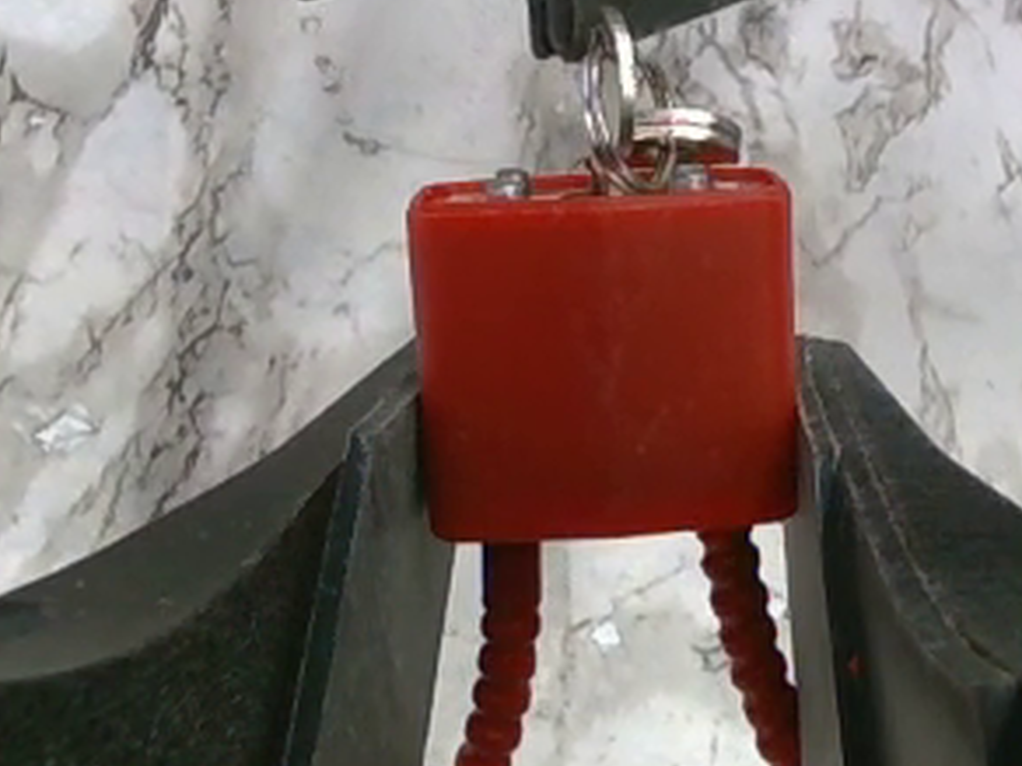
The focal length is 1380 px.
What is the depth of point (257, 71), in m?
0.336
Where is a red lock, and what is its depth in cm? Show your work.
Position in the image: (610, 358)
Edges: (423, 364), (797, 346)
Span in the image = sqrt((797 - 423)**2 + (364 - 346)**2) = 374 px
Physical span ~ 3.2 cm
Depth = focal length * physical span / span in the image = 1380 * 3.2 / 374 = 11.8 cm
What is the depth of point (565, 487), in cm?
11.7
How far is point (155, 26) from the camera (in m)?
0.329
